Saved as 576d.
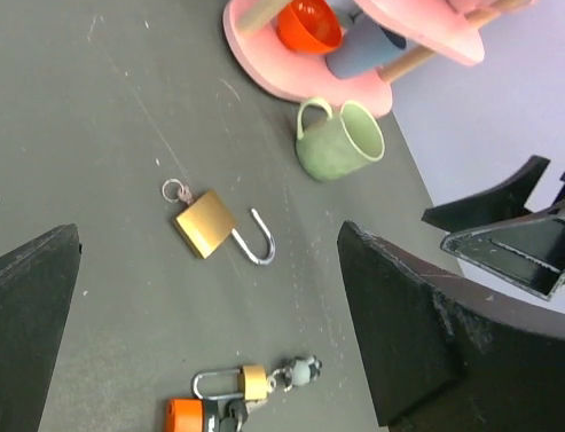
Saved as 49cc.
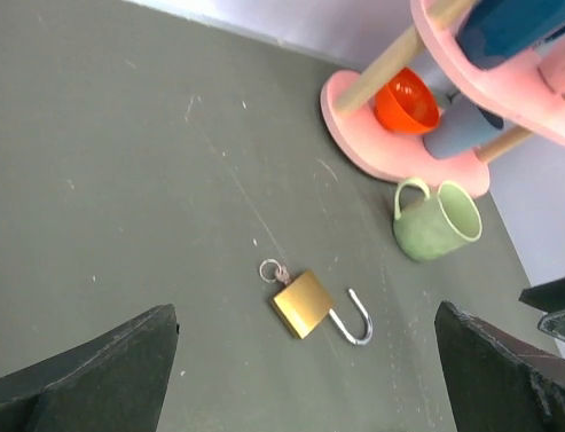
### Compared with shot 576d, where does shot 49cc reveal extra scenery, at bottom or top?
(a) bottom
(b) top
b

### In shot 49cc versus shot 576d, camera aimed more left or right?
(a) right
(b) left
b

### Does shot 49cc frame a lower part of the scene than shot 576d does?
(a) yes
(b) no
b

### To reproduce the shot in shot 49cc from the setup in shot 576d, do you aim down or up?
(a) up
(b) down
a

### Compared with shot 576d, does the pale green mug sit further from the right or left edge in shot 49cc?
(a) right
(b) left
b

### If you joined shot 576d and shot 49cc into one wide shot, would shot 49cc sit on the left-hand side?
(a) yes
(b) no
a

